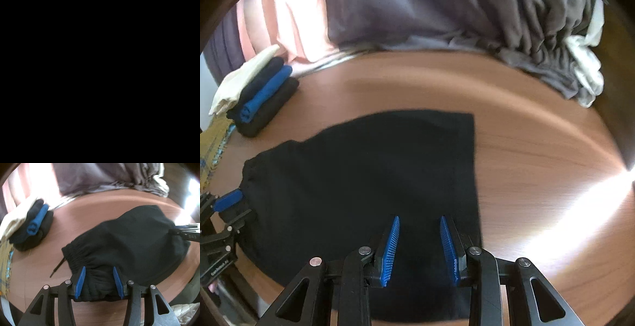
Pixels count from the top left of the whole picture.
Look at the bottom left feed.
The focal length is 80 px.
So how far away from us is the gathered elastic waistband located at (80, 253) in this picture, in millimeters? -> about 138 mm
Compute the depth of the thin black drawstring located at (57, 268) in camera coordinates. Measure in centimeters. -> about 15.0 cm
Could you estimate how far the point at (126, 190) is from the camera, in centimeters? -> about 37.1 cm
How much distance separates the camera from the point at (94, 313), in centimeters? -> about 9.3 cm
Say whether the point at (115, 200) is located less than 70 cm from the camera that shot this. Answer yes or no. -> yes
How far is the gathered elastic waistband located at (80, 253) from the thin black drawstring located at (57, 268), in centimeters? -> about 6.9 cm
